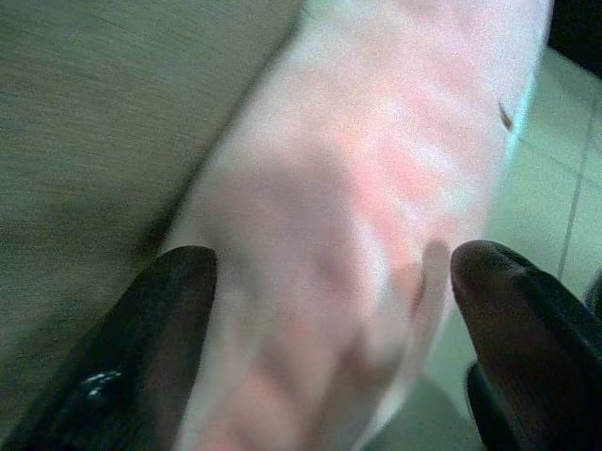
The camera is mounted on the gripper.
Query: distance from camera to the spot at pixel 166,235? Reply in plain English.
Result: About 4.7 inches from the camera.
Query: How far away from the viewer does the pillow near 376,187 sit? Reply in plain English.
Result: Roughly 4.7 inches from the viewpoint.
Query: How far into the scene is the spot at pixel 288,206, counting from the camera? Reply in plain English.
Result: 4.4 inches or so.
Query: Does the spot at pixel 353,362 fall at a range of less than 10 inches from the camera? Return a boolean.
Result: true
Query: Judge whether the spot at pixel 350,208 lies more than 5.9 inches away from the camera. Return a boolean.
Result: false
